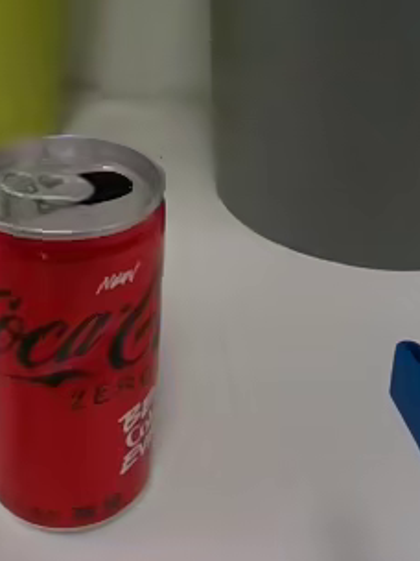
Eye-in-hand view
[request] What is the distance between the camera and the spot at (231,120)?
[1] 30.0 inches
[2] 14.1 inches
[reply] [2] 14.1 inches
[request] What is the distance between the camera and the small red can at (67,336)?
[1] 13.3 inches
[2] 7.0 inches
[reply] [2] 7.0 inches
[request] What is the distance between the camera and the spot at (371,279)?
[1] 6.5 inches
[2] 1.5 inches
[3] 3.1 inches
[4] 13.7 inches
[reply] [4] 13.7 inches
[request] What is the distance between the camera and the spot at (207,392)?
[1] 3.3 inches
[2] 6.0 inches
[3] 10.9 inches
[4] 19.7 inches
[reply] [3] 10.9 inches
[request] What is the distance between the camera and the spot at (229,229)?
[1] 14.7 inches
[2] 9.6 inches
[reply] [1] 14.7 inches
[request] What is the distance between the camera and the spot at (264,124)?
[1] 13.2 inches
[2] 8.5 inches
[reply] [1] 13.2 inches
